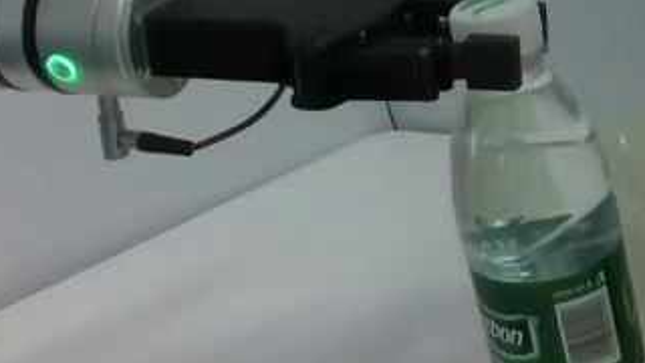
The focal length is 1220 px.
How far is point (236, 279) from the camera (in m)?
0.804
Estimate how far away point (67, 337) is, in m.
0.791
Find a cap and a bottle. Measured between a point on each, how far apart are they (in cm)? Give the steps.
Cap: pixel (502, 11), depth ≈ 44.7 cm
Bottle: pixel (533, 196), depth ≈ 44.8 cm
Offset in the image plane ≈ 6.9 cm
Depth offset = 44.8 - 44.7 = 0.1 cm
Total distance = √(offset in the image plane² + depth offset²) = √(6.9² + 0.1²) = 6.9 cm
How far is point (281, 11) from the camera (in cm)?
47.1
